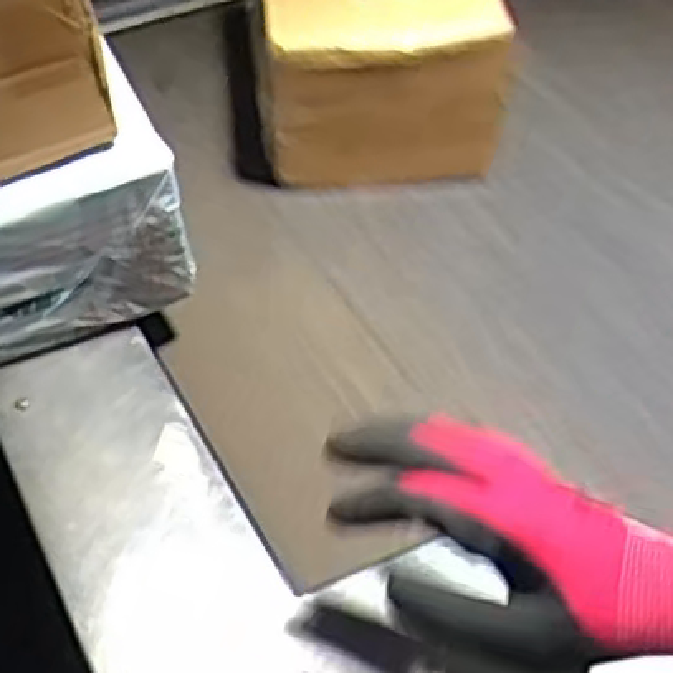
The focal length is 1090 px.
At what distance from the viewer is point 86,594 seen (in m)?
0.547

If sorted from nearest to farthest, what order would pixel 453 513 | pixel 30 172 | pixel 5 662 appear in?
pixel 453 513, pixel 30 172, pixel 5 662

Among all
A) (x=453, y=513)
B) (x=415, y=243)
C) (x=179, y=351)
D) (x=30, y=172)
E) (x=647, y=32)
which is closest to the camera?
(x=453, y=513)

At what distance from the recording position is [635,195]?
0.810 meters

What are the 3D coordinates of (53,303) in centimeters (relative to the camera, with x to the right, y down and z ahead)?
(-16.8, -2.0, 63.5)

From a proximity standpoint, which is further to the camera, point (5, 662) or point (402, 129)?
point (5, 662)

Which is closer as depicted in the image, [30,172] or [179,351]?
[30,172]

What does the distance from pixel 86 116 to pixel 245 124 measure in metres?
0.256

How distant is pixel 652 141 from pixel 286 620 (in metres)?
0.497

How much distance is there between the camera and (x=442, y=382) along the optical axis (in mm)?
699

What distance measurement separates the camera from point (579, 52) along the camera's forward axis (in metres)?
0.913

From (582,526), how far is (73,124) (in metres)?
0.342

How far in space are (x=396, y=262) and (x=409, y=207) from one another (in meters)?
0.068

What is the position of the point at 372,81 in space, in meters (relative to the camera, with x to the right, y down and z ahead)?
(0.024, -0.175, 0.758)

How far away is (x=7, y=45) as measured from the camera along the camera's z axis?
551 mm

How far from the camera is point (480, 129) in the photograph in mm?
805

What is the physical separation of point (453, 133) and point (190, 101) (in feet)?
0.747

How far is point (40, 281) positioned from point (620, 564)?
13.99 inches

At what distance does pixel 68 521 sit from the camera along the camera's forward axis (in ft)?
1.891

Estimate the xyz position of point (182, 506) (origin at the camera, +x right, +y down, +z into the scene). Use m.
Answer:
(-0.084, 0.093, 0.589)

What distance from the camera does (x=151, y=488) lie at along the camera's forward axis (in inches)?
23.47

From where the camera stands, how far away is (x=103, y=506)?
0.584 metres

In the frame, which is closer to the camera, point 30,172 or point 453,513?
point 453,513
